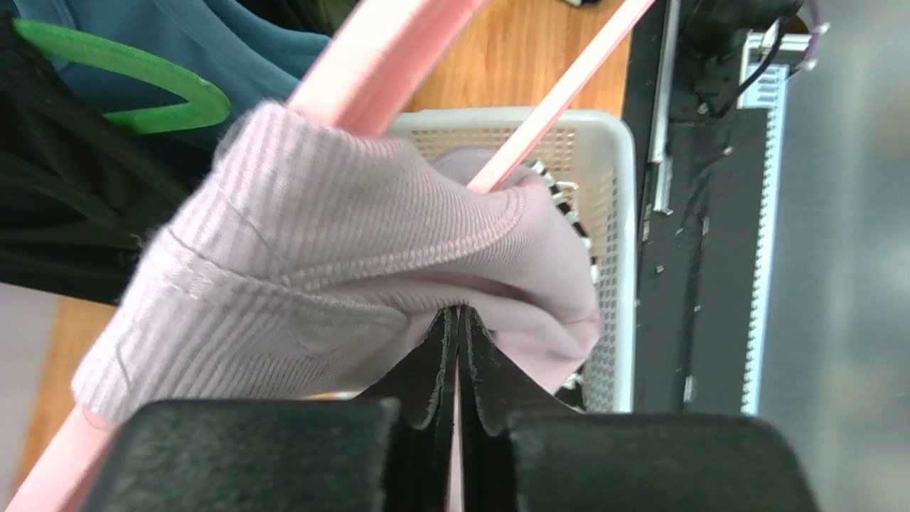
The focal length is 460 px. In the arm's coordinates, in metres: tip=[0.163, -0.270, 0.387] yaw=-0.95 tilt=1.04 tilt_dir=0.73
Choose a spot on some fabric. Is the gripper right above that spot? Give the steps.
Fabric: pixel (327, 240)
Spot straight below the gripper: (525, 328)
Gap right in the picture ≈ -0.018 m
Gap up in the picture ≈ 0.015 m
Picture right, in the arm's axes = (cos(yaw), sin(yaw)) = (cos(-0.95), sin(-0.95)) = (0.582, -0.813)
Picture up, in the arm's axes = (-sin(yaw), cos(yaw)) = (0.813, 0.582)
Move = gap right × picture right + gap up × picture up = -0.018 × (0.582, -0.813) + 0.015 × (0.813, 0.582) = (0.002, 0.023) m
New position = tip + move = (0.163, -0.270) + (0.002, 0.023) = (0.165, -0.247) m
Length of the move = √(0.002² + 0.023²) = 0.023 m
Lined up (within 0.02 m)? 0.023 ≥ 0.02, so no
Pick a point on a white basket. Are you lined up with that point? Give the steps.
White basket: pixel (586, 151)
Spot straight below the gripper: (525, 328)
Gap right in the picture ≈ 0.067 m
Gap up in the picture ≈ 0.176 m
Picture right, in the arm's axes = (cos(yaw), sin(yaw)) = (cos(-0.95), sin(-0.95)) = (0.582, -0.813)
Picture up, in the arm's axes = (-sin(yaw), cos(yaw)) = (0.813, 0.582)
Move = gap right × picture right + gap up × picture up = 0.067 × (0.582, -0.813) + 0.176 × (0.813, 0.582) = (0.182, 0.048) m
New position = tip + move = (0.163, -0.270) + (0.182, 0.048) = (0.345, -0.222) m
Length of the move = √(0.182² + 0.048²) = 0.188 m
Lined up (within 0.02 m)? 0.188 ≥ 0.02, so no
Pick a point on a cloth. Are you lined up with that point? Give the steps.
Cloth: pixel (89, 194)
Spot straight below the gripper: (525, 328)
Gap right in the picture ≈ -0.180 m
Gap up in the picture ≈ 0.058 m
Picture right, in the arm's axes = (cos(yaw), sin(yaw)) = (cos(-0.95), sin(-0.95)) = (0.582, -0.813)
Picture up, in the arm's axes = (-sin(yaw), cos(yaw)) = (0.813, 0.582)
Move = gap right × picture right + gap up × picture up = -0.180 × (0.582, -0.813) + 0.058 × (0.813, 0.582) = (-0.058, 0.180) m
New position = tip + move = (0.163, -0.270) + (-0.058, 0.180) = (0.105, -0.090) m
Length of the move = √((-0.058)² + 0.180²) = 0.189 m
Lined up (within 0.02 m)? 0.189 ≥ 0.02, so no
